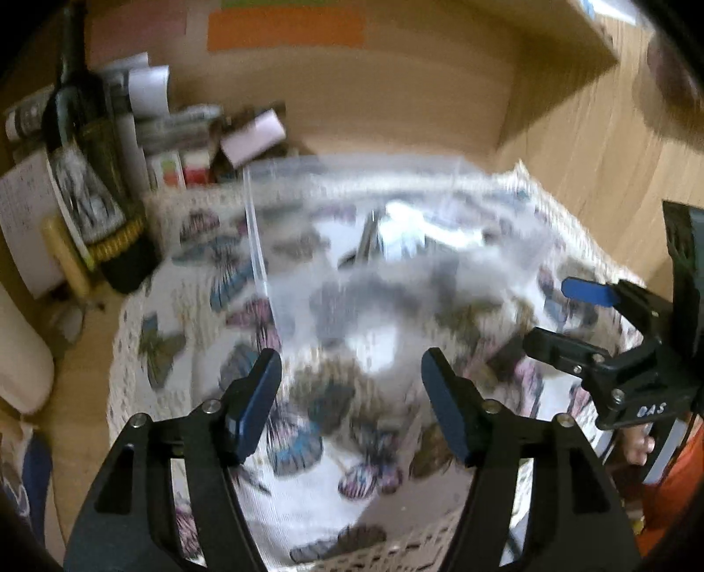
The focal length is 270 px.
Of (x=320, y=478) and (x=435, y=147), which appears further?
(x=435, y=147)

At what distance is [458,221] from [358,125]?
0.677ft

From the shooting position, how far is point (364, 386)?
166mm

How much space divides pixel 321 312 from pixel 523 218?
22.2 cm

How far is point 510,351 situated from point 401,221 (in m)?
0.155

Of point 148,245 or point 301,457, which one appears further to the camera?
point 148,245

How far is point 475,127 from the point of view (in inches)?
16.09

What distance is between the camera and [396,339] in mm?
191

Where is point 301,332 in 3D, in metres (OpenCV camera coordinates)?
(-0.031, 0.030, 0.162)

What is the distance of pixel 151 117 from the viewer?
173 mm

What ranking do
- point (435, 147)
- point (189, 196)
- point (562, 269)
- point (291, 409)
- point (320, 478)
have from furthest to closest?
point (435, 147) > point (562, 269) > point (189, 196) > point (291, 409) > point (320, 478)

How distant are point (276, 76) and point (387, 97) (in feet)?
0.547

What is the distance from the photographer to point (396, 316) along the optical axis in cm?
18.8

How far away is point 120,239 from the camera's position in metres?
0.165

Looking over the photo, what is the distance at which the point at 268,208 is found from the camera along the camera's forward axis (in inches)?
11.27

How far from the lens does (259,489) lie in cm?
11.1

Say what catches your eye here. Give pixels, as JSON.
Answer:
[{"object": "dark wine bottle", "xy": [84, 145]}]

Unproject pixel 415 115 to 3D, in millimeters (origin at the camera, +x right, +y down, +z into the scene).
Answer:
(103, -272, 367)
